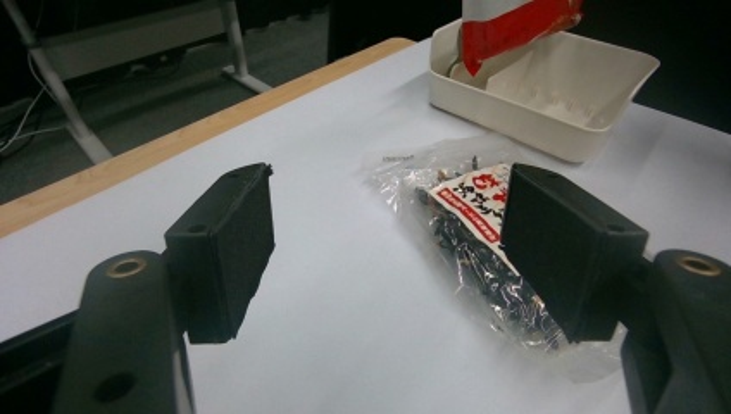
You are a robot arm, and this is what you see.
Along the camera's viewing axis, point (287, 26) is 252.8 centimeters out.
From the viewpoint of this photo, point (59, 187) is 39.7 centimeters away.
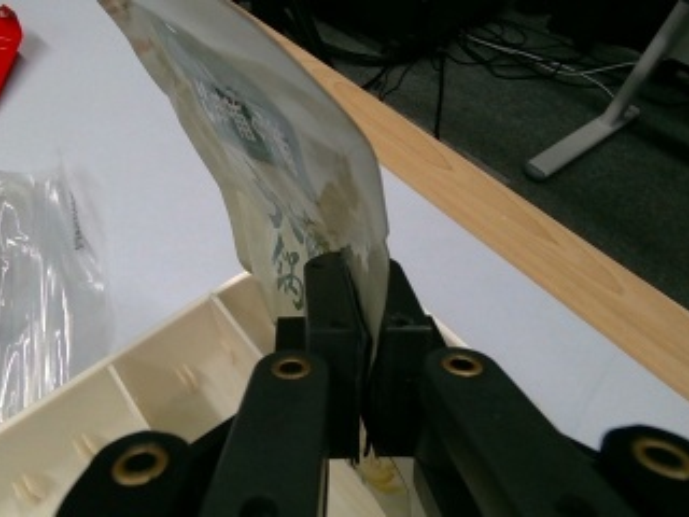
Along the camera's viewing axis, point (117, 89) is 35.9 centimeters out.
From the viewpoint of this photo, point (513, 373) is 25.3 centimeters away.
